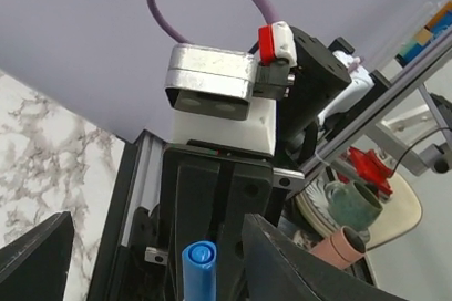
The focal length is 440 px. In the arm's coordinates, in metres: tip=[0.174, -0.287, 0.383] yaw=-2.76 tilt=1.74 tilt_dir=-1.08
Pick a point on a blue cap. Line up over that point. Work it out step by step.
Blue cap: pixel (201, 253)
Where the gripper would land: below the image
Offset right in the image ≈ 0.017 m
Offset up in the image ≈ -0.005 m, ignoring height (the point only appears above the landing spot because of the viewpoint)
Image right, in the arm's axes = (cos(yaw), sin(yaw)) = (cos(-2.76), sin(-2.76)) = (-0.928, -0.372)
Image up, in the arm's axes = (-sin(yaw), cos(yaw)) = (0.372, -0.928)
Move = offset right × image right + offset up × image up = 0.017 × (-0.928, -0.372) + (-0.005) × (0.372, -0.928) = (-0.018, -0.002) m
Target = tip + move = (0.174, -0.287) + (-0.018, -0.002) = (0.156, -0.289) m
Distance to move = √((-0.018)² + (-0.002)²) = 0.018 m
Lined up before the move (within 0.02 m)? 0.018 < 0.02, so yes
